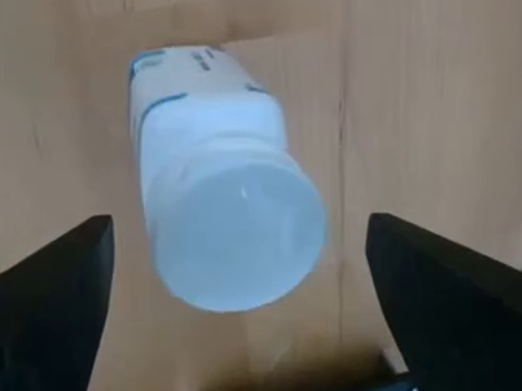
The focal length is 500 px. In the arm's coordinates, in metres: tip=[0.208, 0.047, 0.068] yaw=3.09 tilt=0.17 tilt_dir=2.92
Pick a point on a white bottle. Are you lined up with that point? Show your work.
White bottle: pixel (235, 210)
Going straight down, the gripper lands at: (248, 238)
Offset right in the picture: about -0.003 m
Offset up in the picture: about 0.008 m
Picture right, in the arm's axes = (cos(yaw), sin(yaw)) = (cos(3.09), sin(3.09)) = (-0.999, 0.052)
Picture up, in the arm's axes = (-sin(yaw), cos(yaw)) = (-0.052, -0.999)
Move = offset right * picture right + offset up * picture up = -0.003 * (-0.999, 0.052) + 0.008 * (-0.052, -0.999) = (0.003, -0.008) m
New position = tip + move = (0.208, 0.047) + (0.003, -0.008) = (0.211, 0.039) m
Length of the move = sqrt(0.003^2 + (-0.008)^2) = 0.009 m
Lined up (within 0.02 m)? 0.009 < 0.02, so yes
